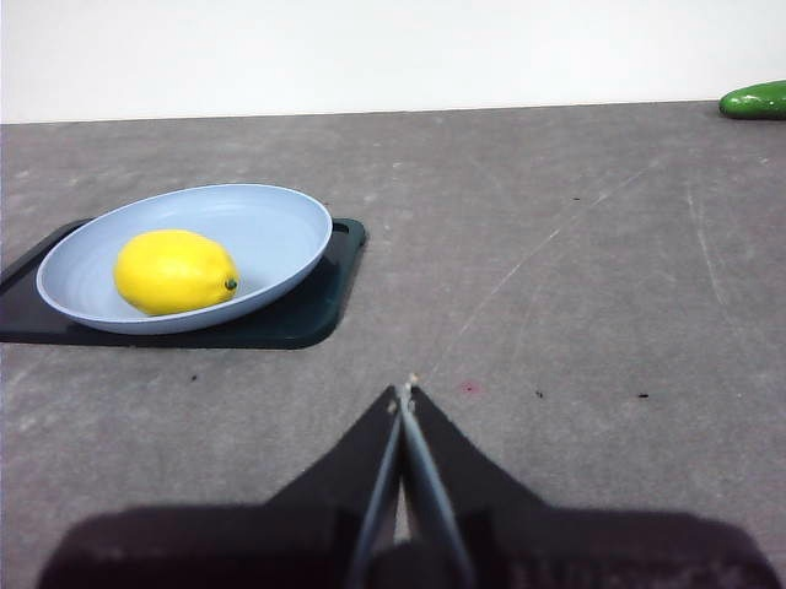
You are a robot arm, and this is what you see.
(1) distance from the plate located at (272, 226) to the lemon located at (176, 271) (cm)?
Solution: Looks like 13.2cm.
(2) Can you estimate how wide the lemon located at (176, 271) actually is (cm)?
Solution: Looks like 6.9cm.
(3) If you measured from the camera, would the plate located at (272, 226) or the lemon located at (176, 271) be closer?
Solution: the lemon
